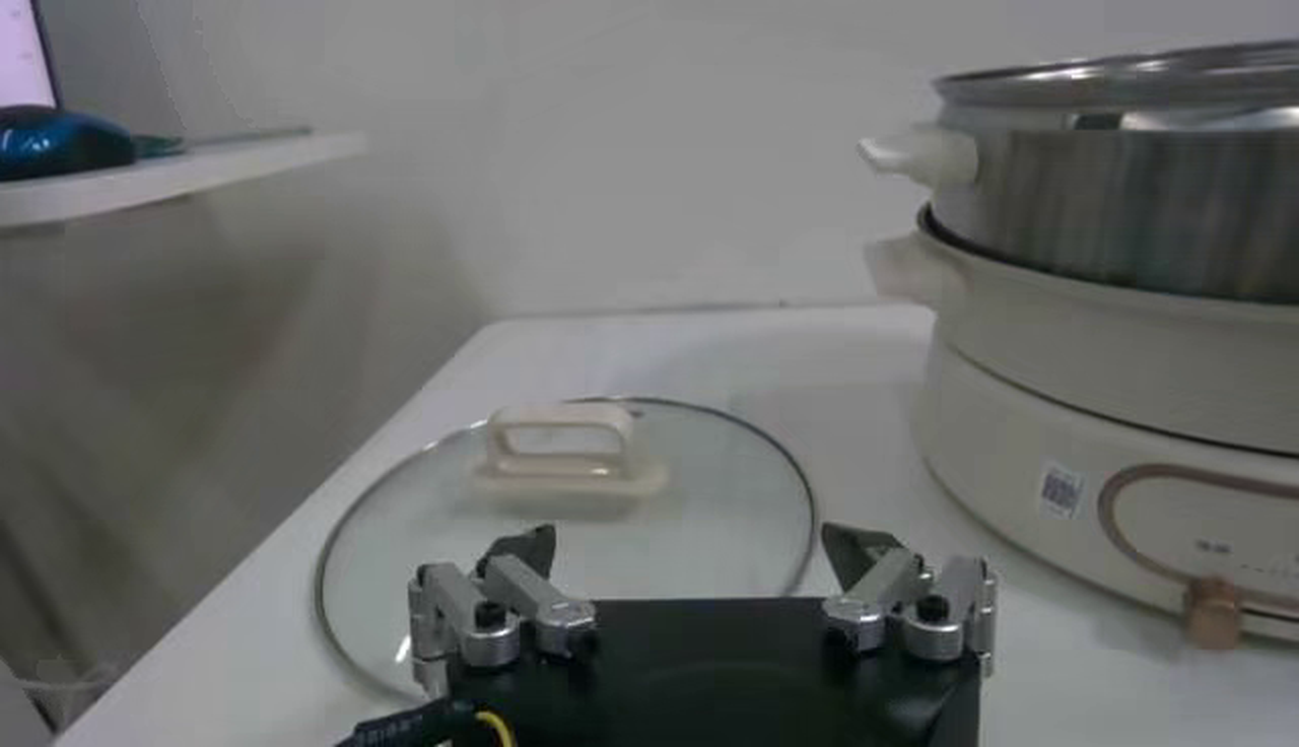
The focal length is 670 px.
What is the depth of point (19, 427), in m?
0.869
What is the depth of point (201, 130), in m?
0.683
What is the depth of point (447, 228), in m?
0.701
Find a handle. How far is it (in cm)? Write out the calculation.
Location: (930, 155)
Edge pixels: (861, 156), (977, 156)
Apparent size = 977 - 861 = 116 px
True size ≈ 5.2 cm
Depth = focal length · true size / apparent size = 670 · 5.2 / 116 = 30.0 cm
